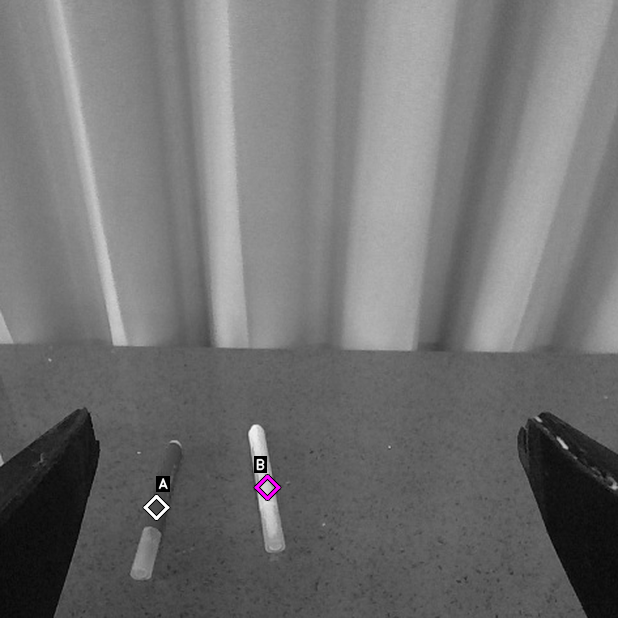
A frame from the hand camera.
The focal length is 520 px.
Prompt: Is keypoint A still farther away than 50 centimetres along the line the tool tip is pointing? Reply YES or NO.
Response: NO

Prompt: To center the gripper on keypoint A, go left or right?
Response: left

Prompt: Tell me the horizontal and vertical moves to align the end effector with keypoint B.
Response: left by 0.1 centimetres, down by 28.1 centimetres

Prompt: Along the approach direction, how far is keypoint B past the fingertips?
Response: about 23.1 centimetres

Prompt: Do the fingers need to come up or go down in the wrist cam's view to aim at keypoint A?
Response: down

